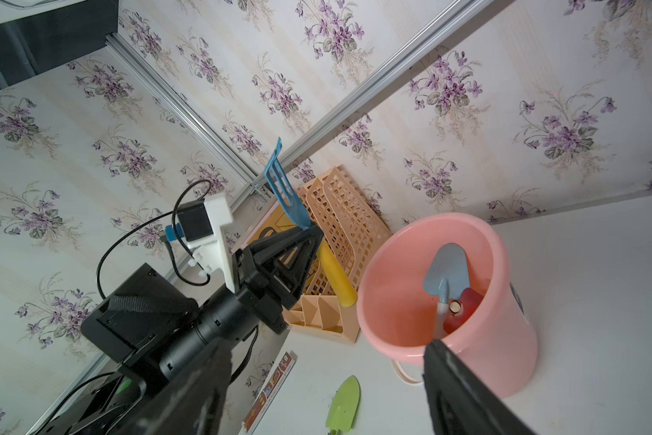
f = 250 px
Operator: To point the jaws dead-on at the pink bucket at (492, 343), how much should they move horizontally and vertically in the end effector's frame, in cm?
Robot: Right: 19.1 cm; down: 16.7 cm
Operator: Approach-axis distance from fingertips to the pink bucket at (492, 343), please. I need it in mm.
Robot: Around 130 mm
